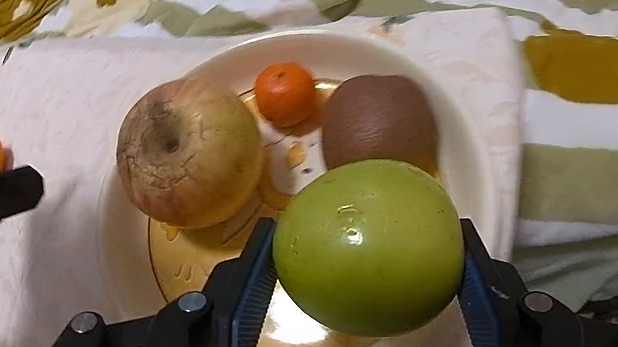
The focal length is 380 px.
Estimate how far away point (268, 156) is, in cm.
20.8
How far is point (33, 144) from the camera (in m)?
0.242
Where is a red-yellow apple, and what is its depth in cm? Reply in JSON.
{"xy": [188, 153], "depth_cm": 14.6}
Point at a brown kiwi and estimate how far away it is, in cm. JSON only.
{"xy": [381, 121], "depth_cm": 16.7}
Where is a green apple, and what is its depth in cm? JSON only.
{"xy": [368, 249], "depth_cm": 8.9}
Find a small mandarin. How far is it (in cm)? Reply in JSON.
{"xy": [286, 94], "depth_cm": 19.8}
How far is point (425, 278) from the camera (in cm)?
9.0
